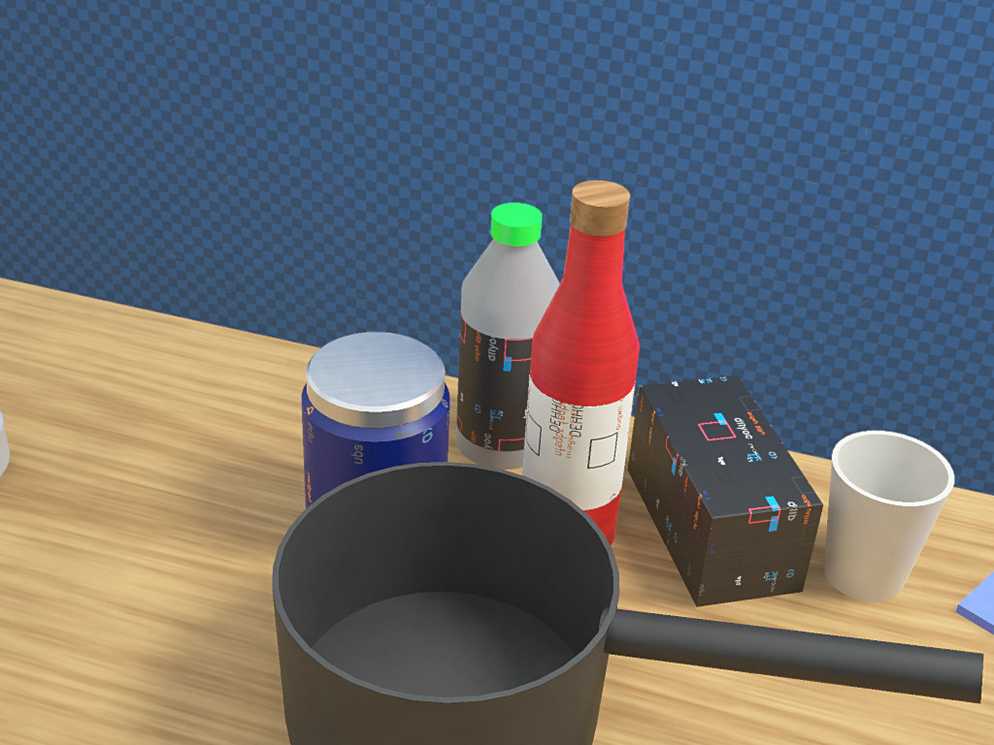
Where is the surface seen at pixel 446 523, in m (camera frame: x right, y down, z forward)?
(-0.028, 0.084, 0.761)

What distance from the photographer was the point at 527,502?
2.423 ft

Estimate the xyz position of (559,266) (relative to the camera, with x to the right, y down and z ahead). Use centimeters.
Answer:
(6.0, -10.1, 130.2)

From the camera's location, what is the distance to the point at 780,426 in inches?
52.12

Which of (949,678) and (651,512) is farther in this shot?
(651,512)

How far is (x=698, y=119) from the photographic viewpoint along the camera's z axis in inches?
46.48

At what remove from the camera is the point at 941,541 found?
852mm

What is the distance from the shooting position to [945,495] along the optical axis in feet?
2.489

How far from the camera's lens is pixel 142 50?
51.67 inches

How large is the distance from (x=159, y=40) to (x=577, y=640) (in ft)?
2.650

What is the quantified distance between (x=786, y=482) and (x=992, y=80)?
0.482 m

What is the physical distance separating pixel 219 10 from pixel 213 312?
34.0 centimetres

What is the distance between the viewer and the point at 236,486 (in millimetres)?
863

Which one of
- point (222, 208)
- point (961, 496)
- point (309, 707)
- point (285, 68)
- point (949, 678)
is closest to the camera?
point (949, 678)

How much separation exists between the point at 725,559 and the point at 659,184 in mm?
526

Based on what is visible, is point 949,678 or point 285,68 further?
point 285,68

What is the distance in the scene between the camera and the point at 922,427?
127.7cm
